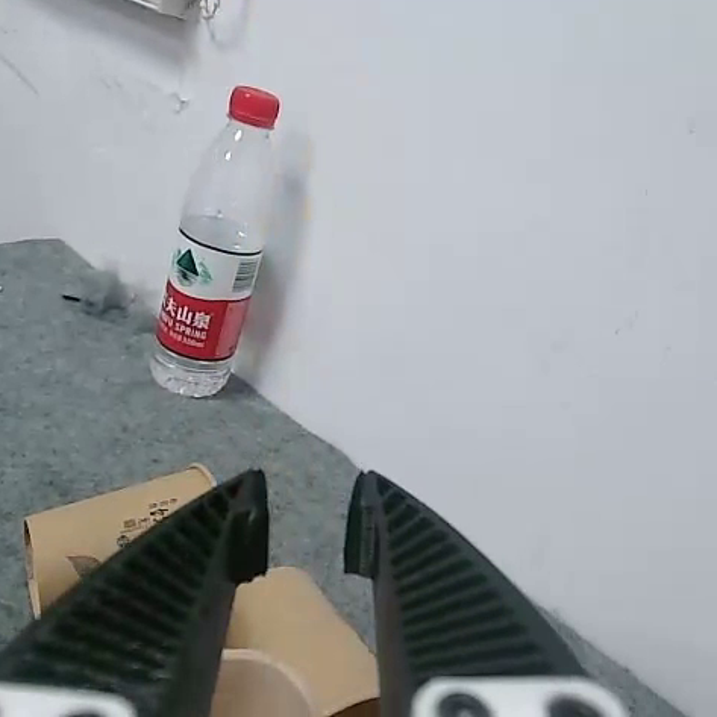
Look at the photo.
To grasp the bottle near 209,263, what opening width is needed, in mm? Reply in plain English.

The bottle near 209,263 measures 64 millimeters across.

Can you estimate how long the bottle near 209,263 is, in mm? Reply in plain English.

Physically, the bottle near 209,263 is about 237 millimeters in length.

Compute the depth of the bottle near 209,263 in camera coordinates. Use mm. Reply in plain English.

In this image, the depth of the bottle near 209,263 is roughly 505 millimeters.

